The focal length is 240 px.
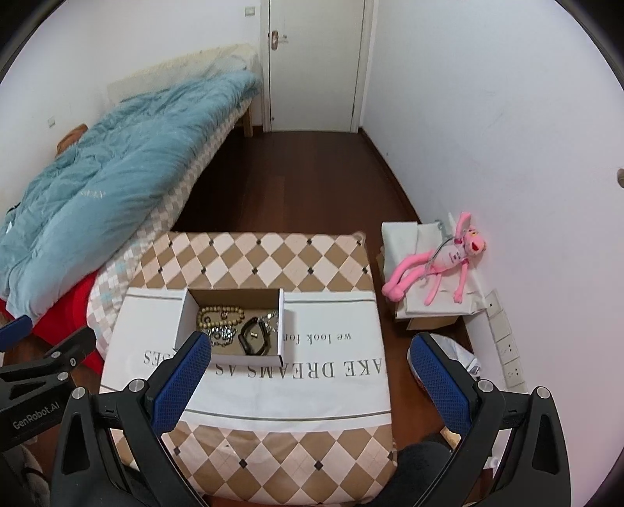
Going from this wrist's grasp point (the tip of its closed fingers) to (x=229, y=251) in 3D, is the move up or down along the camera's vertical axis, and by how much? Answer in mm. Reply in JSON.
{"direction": "up", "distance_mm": 70}

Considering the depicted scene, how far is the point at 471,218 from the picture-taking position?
2.544 feet

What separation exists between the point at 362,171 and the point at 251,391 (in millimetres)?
1666

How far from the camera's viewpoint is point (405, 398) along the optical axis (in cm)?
74.0

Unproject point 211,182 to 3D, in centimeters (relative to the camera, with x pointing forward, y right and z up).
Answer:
(151.4, -68.7, 58.1)

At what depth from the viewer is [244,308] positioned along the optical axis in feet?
1.492

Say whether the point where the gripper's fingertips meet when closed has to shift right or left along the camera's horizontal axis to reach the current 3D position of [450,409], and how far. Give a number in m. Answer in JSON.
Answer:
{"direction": "right", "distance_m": 0.051}

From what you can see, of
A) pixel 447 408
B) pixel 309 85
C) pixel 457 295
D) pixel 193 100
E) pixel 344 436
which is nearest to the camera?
pixel 447 408

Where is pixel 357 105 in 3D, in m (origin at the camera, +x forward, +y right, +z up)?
(1.906, 0.456, 1.532)

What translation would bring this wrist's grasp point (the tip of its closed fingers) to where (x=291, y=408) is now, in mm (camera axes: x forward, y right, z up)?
(218, -31, -201)

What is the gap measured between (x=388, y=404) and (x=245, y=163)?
1.777 metres

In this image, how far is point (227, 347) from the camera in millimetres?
407

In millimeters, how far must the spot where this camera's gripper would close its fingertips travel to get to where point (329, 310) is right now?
343

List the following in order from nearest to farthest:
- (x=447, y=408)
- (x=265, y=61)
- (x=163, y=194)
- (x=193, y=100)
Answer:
(x=447, y=408) < (x=163, y=194) < (x=193, y=100) < (x=265, y=61)

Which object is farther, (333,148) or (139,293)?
(333,148)

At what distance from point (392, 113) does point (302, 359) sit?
167.8cm

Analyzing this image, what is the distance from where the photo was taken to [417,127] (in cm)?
109.1

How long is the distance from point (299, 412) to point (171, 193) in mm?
747

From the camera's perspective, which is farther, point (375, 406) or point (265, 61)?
point (265, 61)

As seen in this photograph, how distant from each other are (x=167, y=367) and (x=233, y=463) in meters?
0.353

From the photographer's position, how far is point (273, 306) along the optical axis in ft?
1.481

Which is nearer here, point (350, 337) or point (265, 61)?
point (350, 337)

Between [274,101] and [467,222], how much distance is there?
1958 mm

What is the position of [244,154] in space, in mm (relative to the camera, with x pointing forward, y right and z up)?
(1773, -533, 910)

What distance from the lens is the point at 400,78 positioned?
1125 mm

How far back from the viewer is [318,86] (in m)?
1.738

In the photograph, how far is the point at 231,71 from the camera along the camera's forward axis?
1375 millimetres
